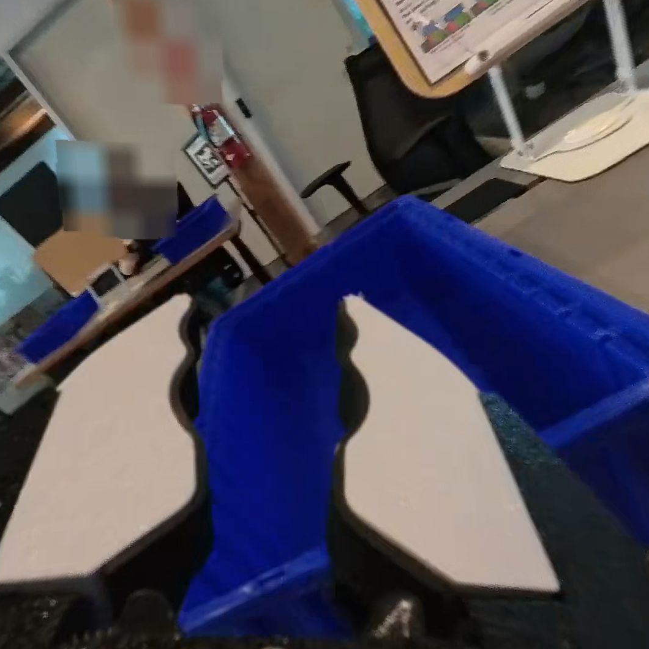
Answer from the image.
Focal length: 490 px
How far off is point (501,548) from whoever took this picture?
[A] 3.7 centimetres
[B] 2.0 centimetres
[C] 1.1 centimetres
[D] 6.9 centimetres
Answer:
D
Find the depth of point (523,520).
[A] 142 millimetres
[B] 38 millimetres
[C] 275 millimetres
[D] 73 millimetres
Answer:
D
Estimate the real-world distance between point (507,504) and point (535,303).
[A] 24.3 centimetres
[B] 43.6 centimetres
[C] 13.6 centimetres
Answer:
A
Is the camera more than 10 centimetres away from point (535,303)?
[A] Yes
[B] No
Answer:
A
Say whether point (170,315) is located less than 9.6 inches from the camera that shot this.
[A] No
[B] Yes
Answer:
B
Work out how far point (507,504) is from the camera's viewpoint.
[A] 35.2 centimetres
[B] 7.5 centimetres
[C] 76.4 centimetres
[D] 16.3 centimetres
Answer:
B
